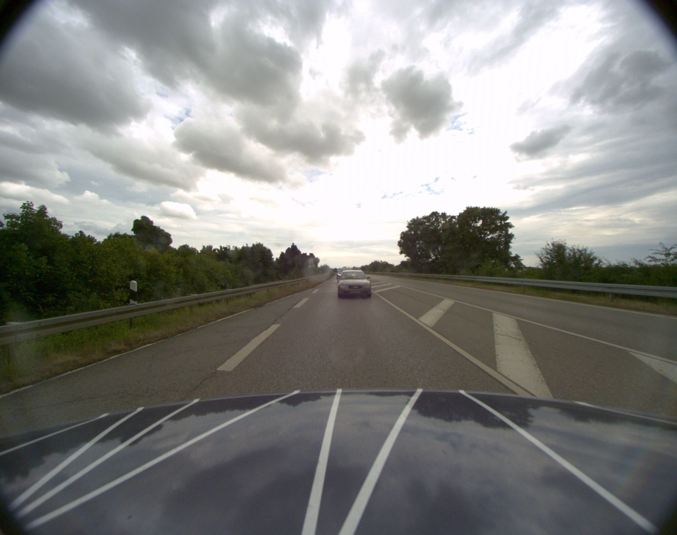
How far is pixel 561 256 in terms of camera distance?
12.2 meters

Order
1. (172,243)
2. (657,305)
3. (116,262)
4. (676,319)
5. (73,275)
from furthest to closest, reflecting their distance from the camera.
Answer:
(172,243) > (116,262) > (73,275) > (657,305) > (676,319)

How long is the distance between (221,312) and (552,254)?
53.9ft

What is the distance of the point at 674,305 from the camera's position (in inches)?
321

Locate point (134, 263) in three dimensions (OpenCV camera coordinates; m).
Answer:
(-13.99, -0.42, 16.21)

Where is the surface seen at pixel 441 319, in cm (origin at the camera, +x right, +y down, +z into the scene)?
(316, 151, 736)

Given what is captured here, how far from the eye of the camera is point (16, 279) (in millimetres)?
10587

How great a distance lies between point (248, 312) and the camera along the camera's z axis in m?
9.22

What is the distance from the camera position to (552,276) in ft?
42.5

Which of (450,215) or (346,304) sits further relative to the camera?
(450,215)

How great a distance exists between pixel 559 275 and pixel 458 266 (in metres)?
20.4

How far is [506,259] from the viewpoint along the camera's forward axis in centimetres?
2496

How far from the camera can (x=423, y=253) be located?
36776 millimetres

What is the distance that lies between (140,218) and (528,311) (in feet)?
101

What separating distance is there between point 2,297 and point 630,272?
26064 mm

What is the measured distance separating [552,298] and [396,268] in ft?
149

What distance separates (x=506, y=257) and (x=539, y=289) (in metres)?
13.3

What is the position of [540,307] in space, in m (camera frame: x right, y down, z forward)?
(7.55, 1.39, 8.95)

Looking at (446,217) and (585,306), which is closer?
(585,306)

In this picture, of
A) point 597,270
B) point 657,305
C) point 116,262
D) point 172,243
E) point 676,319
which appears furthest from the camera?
point 172,243

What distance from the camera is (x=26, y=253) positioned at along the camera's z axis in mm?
10490

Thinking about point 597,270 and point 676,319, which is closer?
point 676,319

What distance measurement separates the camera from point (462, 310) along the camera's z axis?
877 cm
